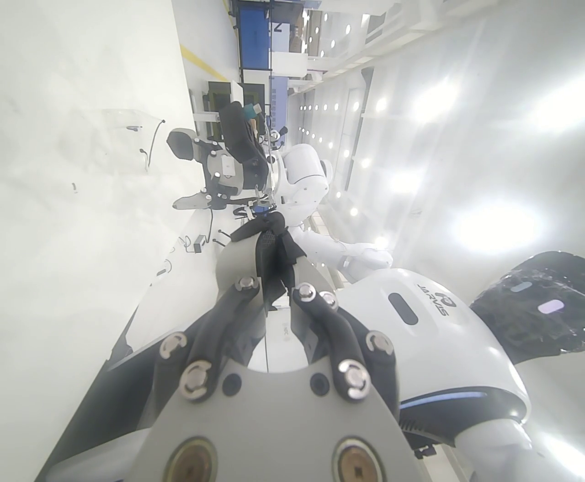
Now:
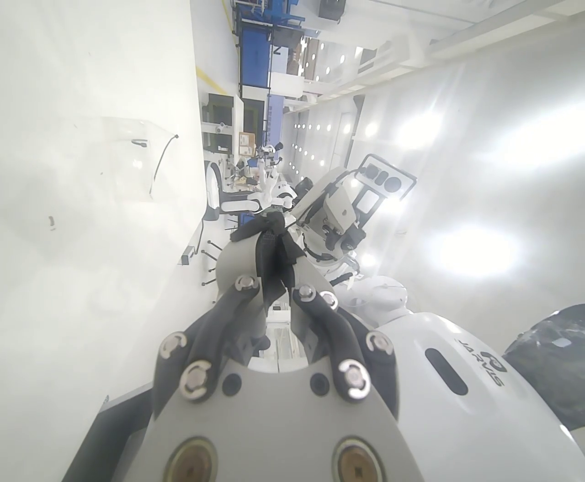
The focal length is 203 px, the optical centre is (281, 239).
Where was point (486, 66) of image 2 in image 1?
[509, 20]
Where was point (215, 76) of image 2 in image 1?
[213, 63]
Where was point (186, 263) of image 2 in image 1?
[199, 251]
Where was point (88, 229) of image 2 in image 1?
[98, 196]
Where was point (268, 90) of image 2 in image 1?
[269, 72]
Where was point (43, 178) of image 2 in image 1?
[60, 154]
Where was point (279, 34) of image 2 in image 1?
[279, 10]
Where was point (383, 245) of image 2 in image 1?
[397, 226]
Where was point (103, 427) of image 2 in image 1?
[131, 371]
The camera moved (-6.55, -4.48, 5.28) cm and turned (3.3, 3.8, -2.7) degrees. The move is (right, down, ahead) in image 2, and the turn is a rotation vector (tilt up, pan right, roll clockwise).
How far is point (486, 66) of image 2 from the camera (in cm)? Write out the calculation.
Match in image 1: (509, 20)
Lens distortion: small
Corrected for the turn = (509, 20) rotated by (-3.3, -3.8, 2.7) degrees = (478, 66)
Parallax in x = 478 - 486 = -8 px, too small to triangulate
Depth by eye ~ 313.9 cm
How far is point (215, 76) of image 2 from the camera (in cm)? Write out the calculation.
Match in image 1: (213, 63)
Lens distortion: small
Corrected for the turn = (213, 63) rotated by (-3.3, -3.8, 2.7) degrees = (209, 76)
Parallax in x = 209 - 215 = -6 px, too small to triangulate
Depth by eye ~ 314.8 cm
